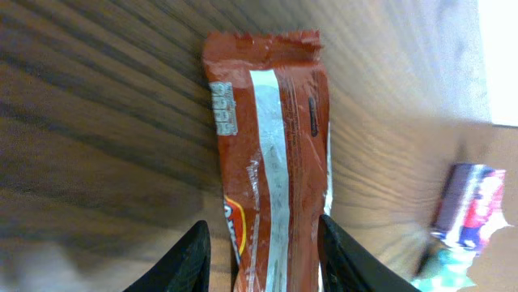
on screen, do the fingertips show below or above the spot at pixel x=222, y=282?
above
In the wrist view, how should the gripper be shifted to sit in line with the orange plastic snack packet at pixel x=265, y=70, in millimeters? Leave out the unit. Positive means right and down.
(3, -55)
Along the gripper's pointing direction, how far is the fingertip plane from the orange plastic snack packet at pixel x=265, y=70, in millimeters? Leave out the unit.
37
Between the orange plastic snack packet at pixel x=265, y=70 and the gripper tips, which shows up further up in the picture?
the orange plastic snack packet at pixel x=265, y=70
